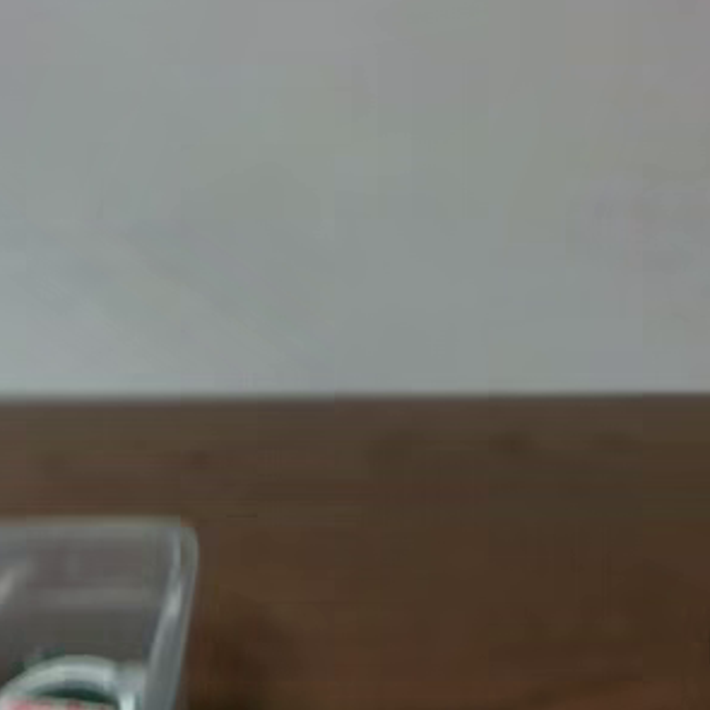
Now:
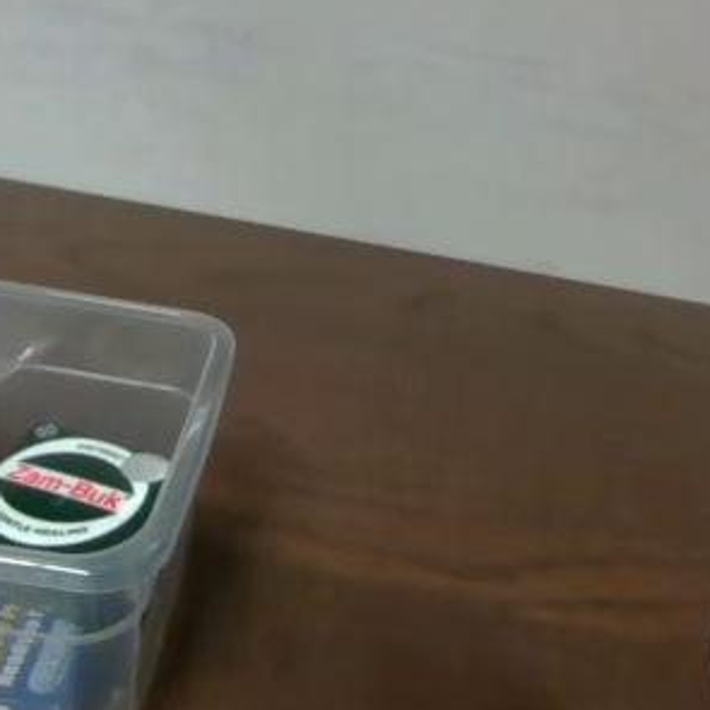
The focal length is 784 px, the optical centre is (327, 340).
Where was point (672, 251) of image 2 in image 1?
[617, 351]
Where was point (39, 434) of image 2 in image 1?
[28, 661]
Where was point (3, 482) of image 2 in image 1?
out of view
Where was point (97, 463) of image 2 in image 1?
[83, 686]
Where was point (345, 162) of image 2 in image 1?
[295, 327]
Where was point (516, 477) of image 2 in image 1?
[503, 611]
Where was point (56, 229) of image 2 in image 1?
[32, 442]
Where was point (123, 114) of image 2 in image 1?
[82, 321]
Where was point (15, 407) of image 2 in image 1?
[3, 636]
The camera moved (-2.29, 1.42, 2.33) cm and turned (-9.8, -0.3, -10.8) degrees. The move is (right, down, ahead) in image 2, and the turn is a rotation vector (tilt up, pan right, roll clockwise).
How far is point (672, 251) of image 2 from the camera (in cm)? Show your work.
Same point in image 1: (617, 351)
Lens distortion: small
Without the rotation = (617, 351) rotated by (9.8, 0.3, 10.8) degrees = (629, 272)
Disparity in x = 629 - 672 = -43 px
Pixels from centre = 629 - 327 = 302 px
Depth = (focal length · move right - pixels from centre · move ahead) / disparity = (784 · (-2.29) - 302 · 2.33) / (-43) = (-1795.36 - 703.66) / (-43) = -2499.02 / (-43) = 58.1 cm
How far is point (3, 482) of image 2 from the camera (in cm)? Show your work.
Same point in image 1: out of view, so can't triangulate
Depth ≈ 26.6 cm
